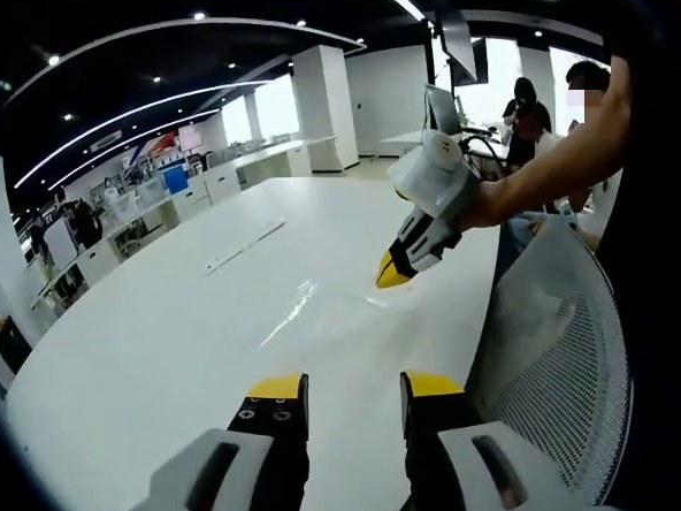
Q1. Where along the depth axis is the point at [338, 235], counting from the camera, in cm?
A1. The depth is 60.4 centimeters.

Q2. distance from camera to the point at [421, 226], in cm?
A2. 28.2 centimeters or so.

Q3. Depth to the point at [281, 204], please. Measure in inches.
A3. It's 35.3 inches away.

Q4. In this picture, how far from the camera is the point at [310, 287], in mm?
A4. It's 450 millimeters away.

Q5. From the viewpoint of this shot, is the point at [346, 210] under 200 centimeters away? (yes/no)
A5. yes

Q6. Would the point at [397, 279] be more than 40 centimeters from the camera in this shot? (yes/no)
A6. no

